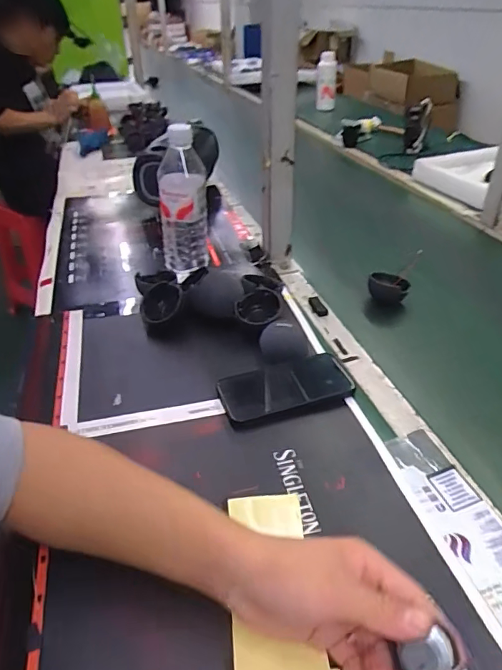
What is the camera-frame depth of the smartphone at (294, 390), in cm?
54.5
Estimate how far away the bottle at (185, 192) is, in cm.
70.3
